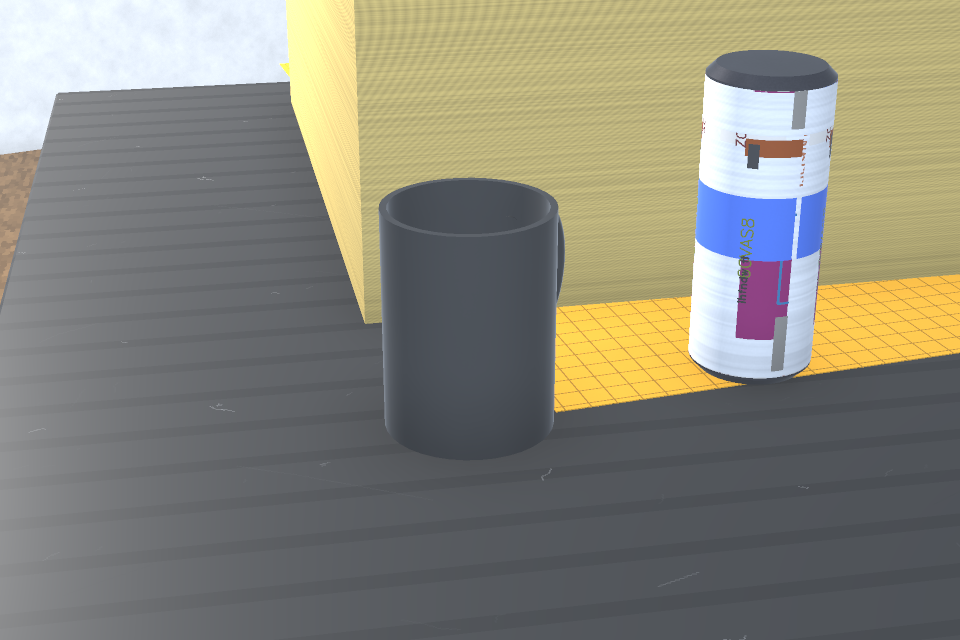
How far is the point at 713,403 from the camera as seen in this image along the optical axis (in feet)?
2.037

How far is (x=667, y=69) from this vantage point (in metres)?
0.677

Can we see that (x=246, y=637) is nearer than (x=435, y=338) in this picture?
Yes

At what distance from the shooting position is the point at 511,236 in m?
0.542

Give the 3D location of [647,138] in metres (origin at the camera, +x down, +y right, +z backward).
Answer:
(-0.084, 0.077, -0.689)

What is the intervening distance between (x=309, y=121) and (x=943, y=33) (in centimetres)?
38.8

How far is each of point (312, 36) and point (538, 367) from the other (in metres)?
0.347

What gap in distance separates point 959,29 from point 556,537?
1.111 ft

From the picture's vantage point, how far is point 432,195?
1.960 feet

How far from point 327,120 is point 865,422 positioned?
341mm

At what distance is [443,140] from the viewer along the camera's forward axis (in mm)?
669

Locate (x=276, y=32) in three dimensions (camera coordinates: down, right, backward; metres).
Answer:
(-0.639, -0.452, -3.311)

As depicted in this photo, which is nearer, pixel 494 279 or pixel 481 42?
pixel 494 279

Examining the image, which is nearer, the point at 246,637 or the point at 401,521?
the point at 246,637

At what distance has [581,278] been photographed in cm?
71.0

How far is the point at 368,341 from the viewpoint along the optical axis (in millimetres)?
678

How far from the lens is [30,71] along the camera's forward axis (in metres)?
3.091
